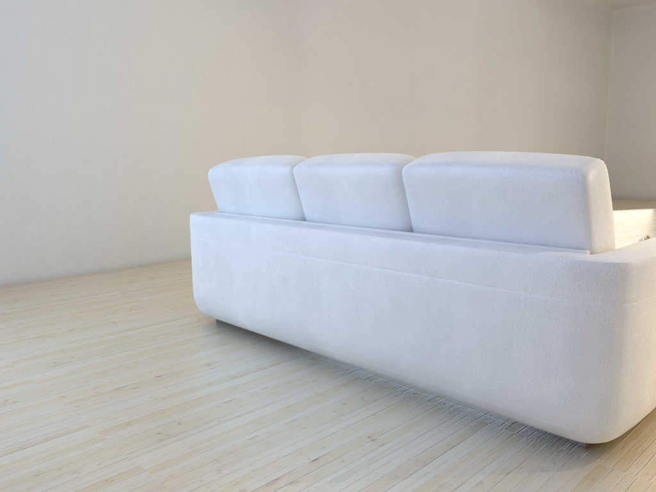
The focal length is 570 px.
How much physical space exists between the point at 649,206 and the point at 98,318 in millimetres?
9214

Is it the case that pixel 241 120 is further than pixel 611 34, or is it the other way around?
pixel 611 34

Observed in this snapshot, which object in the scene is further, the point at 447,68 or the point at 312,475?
the point at 447,68

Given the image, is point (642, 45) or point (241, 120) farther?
point (642, 45)

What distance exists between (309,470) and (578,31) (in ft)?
34.0

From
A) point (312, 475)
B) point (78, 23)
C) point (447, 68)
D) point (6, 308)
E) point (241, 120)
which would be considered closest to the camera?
point (312, 475)

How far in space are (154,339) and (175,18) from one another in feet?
9.85

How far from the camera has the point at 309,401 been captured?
199 cm

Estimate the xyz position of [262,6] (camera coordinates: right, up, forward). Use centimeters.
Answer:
(-59, 219, 518)

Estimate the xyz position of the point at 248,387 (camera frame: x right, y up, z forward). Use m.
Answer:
(-0.29, -0.53, 2.11)

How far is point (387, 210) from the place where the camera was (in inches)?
81.8

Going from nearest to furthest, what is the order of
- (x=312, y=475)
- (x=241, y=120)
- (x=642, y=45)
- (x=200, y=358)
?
(x=312, y=475) → (x=200, y=358) → (x=241, y=120) → (x=642, y=45)

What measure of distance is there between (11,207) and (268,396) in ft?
9.21

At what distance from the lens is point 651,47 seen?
10.5 meters

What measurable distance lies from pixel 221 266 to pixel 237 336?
35 cm

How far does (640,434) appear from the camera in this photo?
1.73 meters

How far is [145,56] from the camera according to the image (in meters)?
4.45

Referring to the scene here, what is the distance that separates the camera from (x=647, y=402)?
1.62m

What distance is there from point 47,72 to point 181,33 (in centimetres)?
115

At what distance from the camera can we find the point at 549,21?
358 inches

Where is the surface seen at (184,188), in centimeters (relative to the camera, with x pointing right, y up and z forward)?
(-122, 48, 480)

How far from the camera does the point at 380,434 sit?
1744mm

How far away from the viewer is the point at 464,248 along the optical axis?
1.74 m
